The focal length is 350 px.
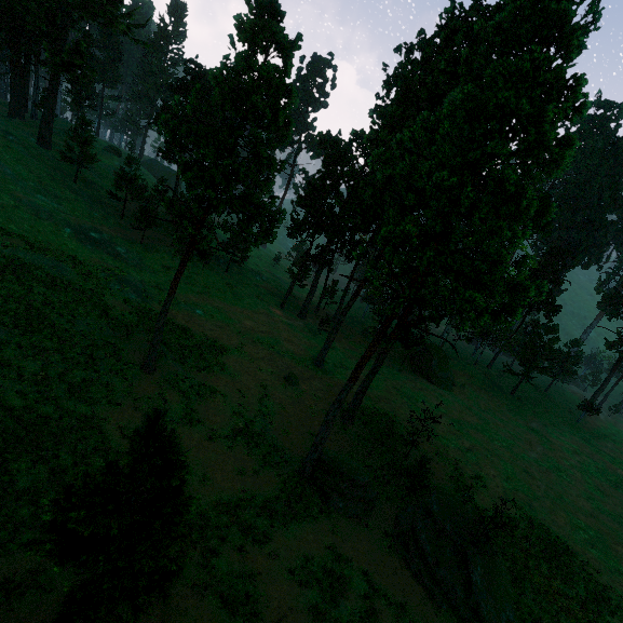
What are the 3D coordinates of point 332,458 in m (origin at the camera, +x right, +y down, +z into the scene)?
(1.40, 10.10, 23.35)

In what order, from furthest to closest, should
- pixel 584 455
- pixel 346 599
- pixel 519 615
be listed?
pixel 584 455 > pixel 519 615 > pixel 346 599

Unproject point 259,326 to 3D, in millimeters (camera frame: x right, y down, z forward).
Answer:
(-6443, 1980, 42917)

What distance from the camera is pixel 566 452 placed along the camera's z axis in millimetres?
47609

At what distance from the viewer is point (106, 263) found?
34.5m

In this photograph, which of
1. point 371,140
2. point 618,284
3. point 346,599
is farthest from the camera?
point 618,284

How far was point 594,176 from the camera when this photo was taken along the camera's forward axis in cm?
6736

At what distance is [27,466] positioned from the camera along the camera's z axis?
51.1 feet

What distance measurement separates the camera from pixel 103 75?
7231 centimetres

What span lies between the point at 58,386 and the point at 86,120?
42.9 metres

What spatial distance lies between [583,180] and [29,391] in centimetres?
9164

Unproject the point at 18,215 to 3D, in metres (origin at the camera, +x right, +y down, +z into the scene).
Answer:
(-26.87, -8.74, 32.19)

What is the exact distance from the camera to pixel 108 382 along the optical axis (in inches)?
905

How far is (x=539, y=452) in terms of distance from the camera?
147 feet

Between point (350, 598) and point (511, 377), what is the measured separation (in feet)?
200

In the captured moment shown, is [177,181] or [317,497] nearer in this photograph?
[317,497]

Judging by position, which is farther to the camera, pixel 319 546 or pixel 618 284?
pixel 618 284

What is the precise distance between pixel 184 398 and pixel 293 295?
1628 inches

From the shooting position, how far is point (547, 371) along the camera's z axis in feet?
183

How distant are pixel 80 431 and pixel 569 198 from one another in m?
85.6

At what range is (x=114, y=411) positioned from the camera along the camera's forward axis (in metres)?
21.4

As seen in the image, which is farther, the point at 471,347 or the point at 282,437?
the point at 471,347

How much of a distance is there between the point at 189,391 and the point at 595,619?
31.1m
